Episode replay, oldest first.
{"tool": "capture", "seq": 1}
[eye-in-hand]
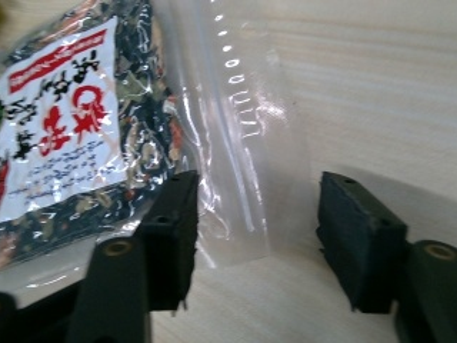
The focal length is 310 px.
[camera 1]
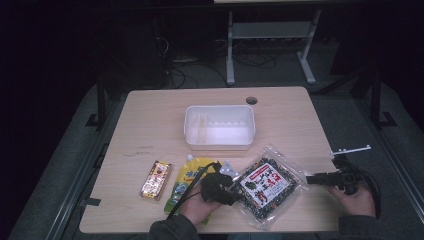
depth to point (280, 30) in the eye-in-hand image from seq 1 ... 14 cm.
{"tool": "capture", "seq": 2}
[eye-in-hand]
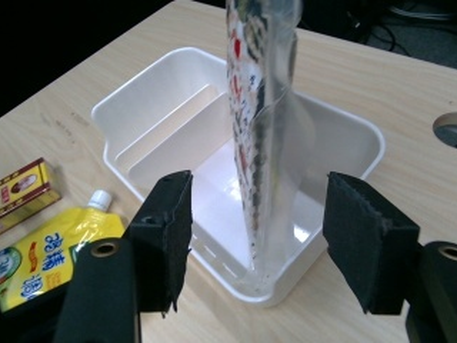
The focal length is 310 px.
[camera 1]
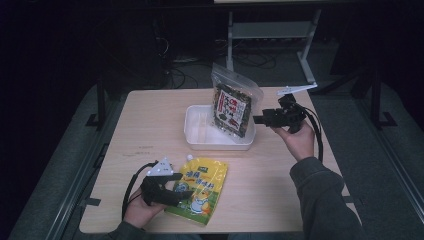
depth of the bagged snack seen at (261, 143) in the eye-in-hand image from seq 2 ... 13 cm.
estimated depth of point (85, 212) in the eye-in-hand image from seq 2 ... 32 cm.
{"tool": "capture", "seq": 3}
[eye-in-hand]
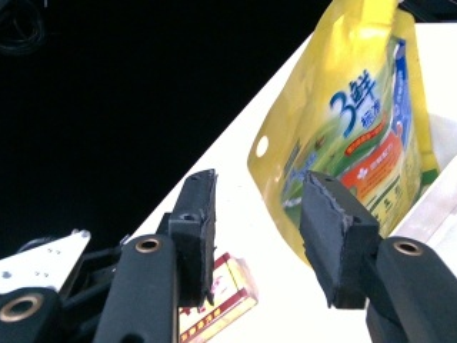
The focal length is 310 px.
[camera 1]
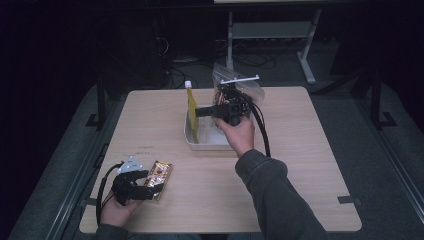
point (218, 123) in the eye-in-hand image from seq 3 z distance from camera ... 115 cm.
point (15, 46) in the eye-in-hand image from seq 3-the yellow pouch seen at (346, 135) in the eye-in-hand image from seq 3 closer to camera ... The yellow pouch seen at (346, 135) in the eye-in-hand image from seq 3.
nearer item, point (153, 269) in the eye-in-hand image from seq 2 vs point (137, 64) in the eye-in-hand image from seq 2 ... Point (153, 269) in the eye-in-hand image from seq 2.
